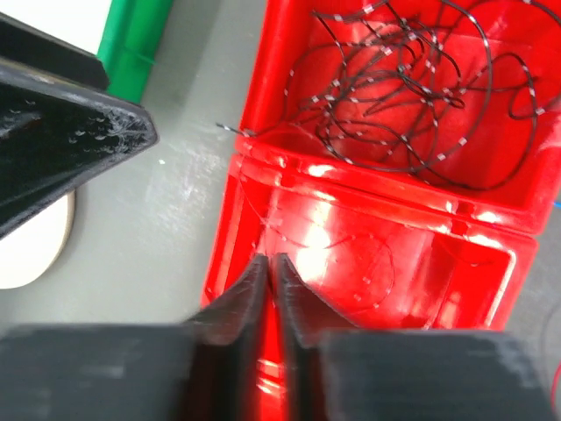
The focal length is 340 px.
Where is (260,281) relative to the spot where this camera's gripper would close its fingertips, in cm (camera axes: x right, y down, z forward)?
(-0.3, 0.2, -3.9)

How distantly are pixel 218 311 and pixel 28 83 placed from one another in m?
0.077

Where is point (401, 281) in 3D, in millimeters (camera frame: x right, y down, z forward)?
(89, 50, 251)

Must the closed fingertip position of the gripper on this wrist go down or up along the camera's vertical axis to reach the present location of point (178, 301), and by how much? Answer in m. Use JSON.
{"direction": "down", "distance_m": 0.059}

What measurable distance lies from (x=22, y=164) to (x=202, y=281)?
215 millimetres

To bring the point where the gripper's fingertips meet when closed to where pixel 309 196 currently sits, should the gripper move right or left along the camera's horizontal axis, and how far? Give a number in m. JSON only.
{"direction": "right", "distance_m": 0.019}

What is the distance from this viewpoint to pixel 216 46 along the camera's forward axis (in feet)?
0.891

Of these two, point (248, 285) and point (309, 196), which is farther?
point (309, 196)

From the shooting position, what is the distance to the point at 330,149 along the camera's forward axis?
0.824 ft

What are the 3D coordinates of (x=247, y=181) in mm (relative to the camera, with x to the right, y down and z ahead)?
(-22, -22, 230)

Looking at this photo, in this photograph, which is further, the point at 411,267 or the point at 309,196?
the point at 411,267

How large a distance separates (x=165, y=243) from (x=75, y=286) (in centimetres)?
11.7

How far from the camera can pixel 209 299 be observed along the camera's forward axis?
24.6 cm

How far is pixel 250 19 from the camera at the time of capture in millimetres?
262

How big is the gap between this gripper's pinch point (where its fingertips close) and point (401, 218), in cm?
7.1

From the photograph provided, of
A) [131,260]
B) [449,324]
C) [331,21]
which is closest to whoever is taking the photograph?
[449,324]

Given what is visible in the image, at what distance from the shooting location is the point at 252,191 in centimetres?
23.9

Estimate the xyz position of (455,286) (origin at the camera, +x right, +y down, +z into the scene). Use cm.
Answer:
(11.4, 4.8, 22.2)

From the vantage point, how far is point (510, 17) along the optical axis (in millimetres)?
176

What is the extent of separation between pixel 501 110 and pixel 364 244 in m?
0.125

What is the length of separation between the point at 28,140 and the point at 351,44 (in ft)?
0.684

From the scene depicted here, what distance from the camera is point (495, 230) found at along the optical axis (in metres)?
0.161

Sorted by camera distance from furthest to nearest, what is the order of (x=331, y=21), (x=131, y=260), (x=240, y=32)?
(x=131, y=260)
(x=240, y=32)
(x=331, y=21)

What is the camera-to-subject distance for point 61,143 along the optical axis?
0.328ft

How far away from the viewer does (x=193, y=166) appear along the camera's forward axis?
289 mm

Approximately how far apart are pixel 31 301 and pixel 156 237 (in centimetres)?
17.5
